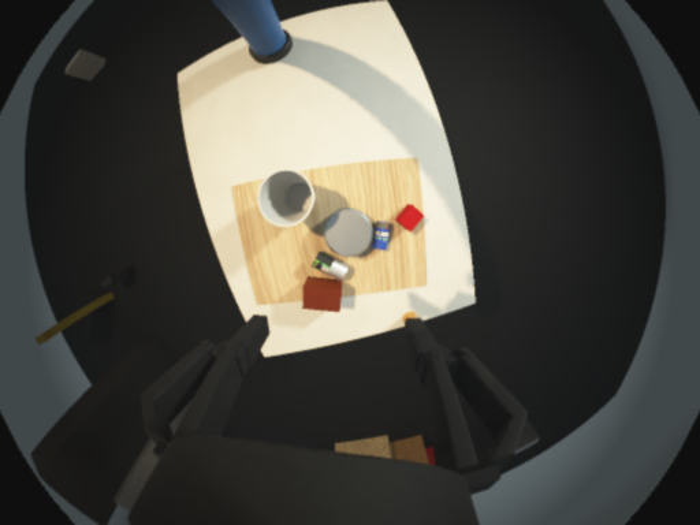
How far is the battery at <330, 265> to the block at <321, 294>? -> approximately 5.3 cm
Which of these two is further from the camera: the can at <347, 233>, point <138, 293>? -> point <138, 293>
Camera-wise, point <338, 375> or the block at <321, 294>, which is closer? -> the block at <321, 294>
How far is the battery at <330, 265> from where the picture was taken? -> approximately 41.9 cm
Nearer to camera: the cup at <286, 197>, or point <409, 376>? -> the cup at <286, 197>
Compute the depth of point <387, 378> in camera coordinates. -> approximately 139.7 cm
